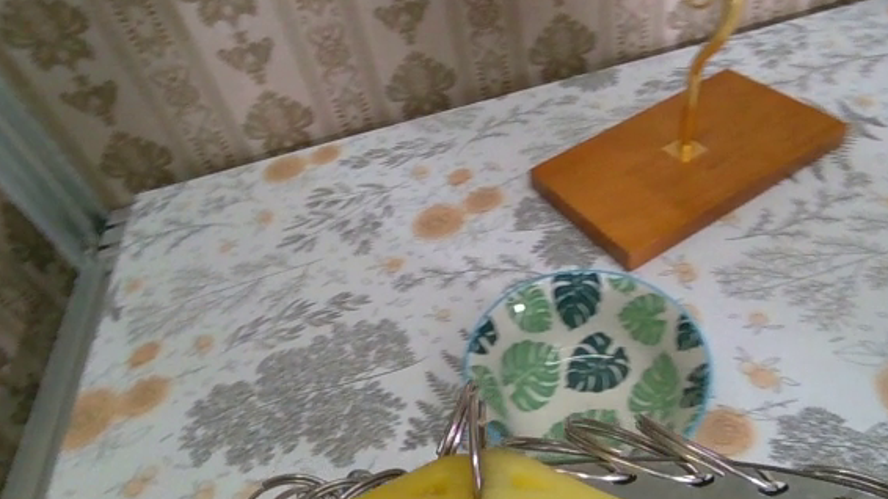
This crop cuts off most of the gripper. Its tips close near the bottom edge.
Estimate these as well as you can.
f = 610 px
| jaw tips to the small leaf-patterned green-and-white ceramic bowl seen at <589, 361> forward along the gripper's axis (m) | 0.228 |
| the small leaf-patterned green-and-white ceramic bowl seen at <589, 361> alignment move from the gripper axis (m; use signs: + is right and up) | [+0.068, -0.139] |
